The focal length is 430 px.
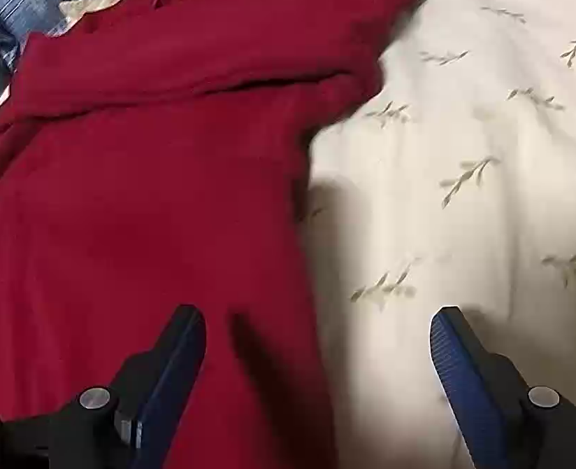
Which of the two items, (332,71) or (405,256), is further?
(332,71)

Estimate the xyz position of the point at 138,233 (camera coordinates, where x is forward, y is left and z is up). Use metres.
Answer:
(0.182, 0.066, 0.000)

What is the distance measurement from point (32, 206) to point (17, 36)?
1.656 ft

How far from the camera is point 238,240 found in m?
0.160

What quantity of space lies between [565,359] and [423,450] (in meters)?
0.053

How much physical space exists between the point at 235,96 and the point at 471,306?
5.93 inches

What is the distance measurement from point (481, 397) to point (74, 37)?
42.3 centimetres

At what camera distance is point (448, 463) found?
0.360ft

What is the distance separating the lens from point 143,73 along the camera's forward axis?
0.245 meters

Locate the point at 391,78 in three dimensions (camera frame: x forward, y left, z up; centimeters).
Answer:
(19.1, -4.9, 7.4)

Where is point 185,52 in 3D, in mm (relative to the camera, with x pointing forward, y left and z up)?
(234, 62, 107)

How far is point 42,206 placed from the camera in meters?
0.216

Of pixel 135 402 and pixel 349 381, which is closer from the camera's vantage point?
pixel 135 402

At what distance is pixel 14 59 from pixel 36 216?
51.4 centimetres

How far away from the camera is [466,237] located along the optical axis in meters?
0.138

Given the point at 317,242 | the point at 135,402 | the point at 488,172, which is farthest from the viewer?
the point at 317,242

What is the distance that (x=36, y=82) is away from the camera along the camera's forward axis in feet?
0.980

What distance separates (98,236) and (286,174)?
95 millimetres

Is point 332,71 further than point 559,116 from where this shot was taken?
Yes

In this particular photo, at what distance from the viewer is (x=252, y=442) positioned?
0.124m

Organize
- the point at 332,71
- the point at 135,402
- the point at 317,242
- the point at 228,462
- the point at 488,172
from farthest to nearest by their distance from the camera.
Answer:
the point at 332,71 → the point at 317,242 → the point at 488,172 → the point at 228,462 → the point at 135,402

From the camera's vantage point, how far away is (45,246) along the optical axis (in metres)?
0.204

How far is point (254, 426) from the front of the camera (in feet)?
0.414
